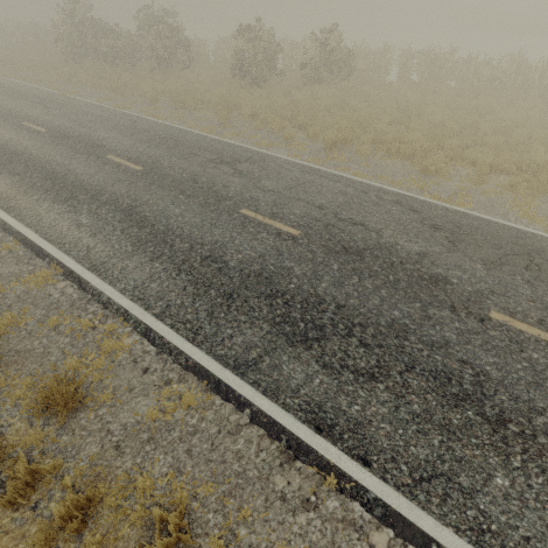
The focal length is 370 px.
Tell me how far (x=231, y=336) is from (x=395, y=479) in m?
3.13

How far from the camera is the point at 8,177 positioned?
445 inches

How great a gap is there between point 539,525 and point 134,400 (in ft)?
16.8

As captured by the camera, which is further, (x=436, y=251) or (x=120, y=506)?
(x=436, y=251)

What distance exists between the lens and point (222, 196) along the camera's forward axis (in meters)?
9.85

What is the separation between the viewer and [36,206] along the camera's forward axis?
9822 mm

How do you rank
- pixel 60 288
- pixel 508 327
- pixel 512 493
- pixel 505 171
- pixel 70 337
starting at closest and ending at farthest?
pixel 512 493 < pixel 508 327 < pixel 70 337 < pixel 60 288 < pixel 505 171

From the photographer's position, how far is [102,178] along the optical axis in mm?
10951

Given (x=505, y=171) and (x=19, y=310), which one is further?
(x=505, y=171)

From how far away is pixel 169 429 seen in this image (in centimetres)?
492

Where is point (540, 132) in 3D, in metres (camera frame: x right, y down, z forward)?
(9.51, -5.00, 13.22)

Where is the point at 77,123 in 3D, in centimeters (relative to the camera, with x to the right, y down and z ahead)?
(-757, -578, 1534)

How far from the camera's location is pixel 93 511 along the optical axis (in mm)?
4137

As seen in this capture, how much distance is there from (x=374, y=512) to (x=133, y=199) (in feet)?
28.8

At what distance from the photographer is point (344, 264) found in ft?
24.0

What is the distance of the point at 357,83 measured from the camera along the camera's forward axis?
20440 millimetres

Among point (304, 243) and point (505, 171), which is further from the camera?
point (505, 171)

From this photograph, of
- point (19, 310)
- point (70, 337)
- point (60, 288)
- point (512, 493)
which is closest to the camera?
point (512, 493)

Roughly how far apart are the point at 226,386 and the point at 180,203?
5708 mm

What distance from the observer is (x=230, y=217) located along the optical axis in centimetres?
896
